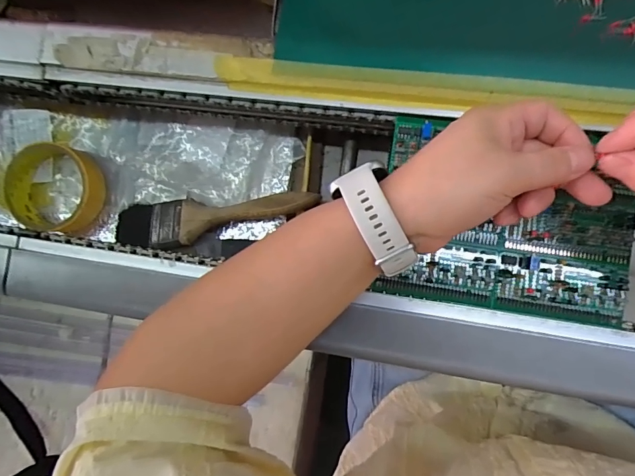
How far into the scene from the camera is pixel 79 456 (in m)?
0.214

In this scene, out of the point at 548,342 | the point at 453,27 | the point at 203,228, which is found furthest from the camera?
the point at 203,228

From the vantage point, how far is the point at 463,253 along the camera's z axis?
0.281 meters

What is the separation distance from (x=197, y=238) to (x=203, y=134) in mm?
101

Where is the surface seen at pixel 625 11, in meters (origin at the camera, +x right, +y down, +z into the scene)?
(0.207, -0.152, 0.268)

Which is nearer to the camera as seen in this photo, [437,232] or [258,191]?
[437,232]

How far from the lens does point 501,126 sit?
213 mm

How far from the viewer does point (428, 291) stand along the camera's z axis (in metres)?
0.285

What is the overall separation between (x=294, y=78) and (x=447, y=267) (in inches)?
6.89

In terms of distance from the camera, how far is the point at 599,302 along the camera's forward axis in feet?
0.879

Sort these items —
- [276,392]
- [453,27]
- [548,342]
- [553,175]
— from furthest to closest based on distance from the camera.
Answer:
[276,392] → [453,27] → [548,342] → [553,175]

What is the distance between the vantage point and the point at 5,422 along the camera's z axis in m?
0.549

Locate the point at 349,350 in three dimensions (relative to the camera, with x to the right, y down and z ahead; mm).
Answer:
(23, 80, 284)

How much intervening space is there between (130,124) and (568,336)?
1.392 feet

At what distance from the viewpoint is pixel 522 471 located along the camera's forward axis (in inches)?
9.73

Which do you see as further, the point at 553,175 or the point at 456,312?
the point at 456,312

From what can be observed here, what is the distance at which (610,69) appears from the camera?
0.874ft

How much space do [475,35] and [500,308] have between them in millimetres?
195

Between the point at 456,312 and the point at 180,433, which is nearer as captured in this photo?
the point at 180,433

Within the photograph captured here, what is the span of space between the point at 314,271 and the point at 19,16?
452 millimetres

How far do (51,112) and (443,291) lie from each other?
433mm

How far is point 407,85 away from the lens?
0.916 feet

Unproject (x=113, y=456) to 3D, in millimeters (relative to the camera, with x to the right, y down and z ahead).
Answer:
(-106, 113, 206)
